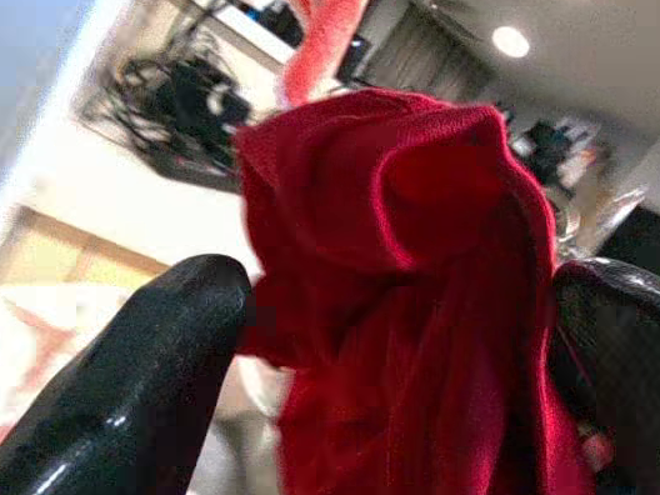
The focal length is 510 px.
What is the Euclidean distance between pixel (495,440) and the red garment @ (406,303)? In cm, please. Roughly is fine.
Approx. 3 centimeters.
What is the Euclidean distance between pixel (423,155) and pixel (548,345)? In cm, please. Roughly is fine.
Approx. 4 centimeters.
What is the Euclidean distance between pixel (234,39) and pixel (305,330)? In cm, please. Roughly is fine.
Approx. 81 centimeters.
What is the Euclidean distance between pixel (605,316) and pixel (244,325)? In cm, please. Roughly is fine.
Approx. 6 centimeters.
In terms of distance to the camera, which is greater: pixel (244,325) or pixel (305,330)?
Pixel (305,330).
